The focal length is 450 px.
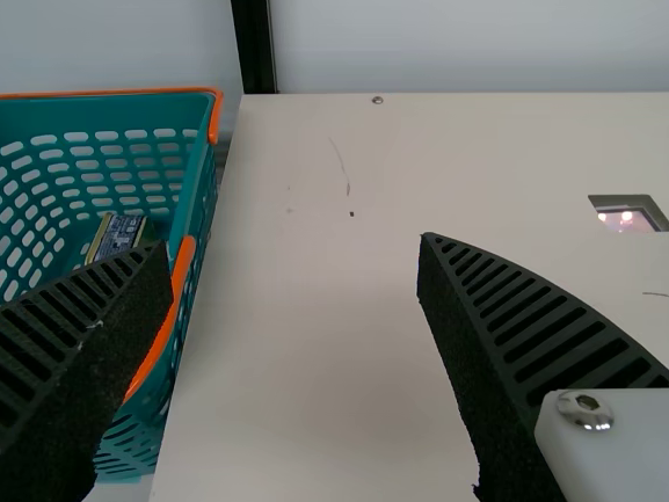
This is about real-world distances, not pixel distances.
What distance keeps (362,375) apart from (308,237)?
5.38 inches

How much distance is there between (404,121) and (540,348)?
1.528ft

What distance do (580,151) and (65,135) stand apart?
0.56 metres

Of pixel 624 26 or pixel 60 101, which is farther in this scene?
pixel 624 26

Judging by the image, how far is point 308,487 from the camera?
269 mm

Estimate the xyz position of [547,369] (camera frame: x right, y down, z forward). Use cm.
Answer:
(3.9, 2.1, 8.2)

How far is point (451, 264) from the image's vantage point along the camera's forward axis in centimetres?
11.6

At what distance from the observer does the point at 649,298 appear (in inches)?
14.35

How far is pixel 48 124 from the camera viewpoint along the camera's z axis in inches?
18.50

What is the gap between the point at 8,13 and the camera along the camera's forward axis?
0.52 metres

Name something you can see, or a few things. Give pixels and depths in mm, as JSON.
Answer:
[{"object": "printed container", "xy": [120, 233], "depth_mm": 499}, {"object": "basket", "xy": [26, 117], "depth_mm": 458}]

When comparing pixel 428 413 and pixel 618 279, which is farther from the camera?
pixel 618 279

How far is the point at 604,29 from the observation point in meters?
0.56

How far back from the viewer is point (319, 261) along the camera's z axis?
15.10 inches

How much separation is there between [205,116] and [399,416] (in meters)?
0.30

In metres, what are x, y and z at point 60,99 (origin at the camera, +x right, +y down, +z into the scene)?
(-0.281, -0.156, 0.456)

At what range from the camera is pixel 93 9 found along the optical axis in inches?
20.42

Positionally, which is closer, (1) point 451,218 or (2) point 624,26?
(1) point 451,218
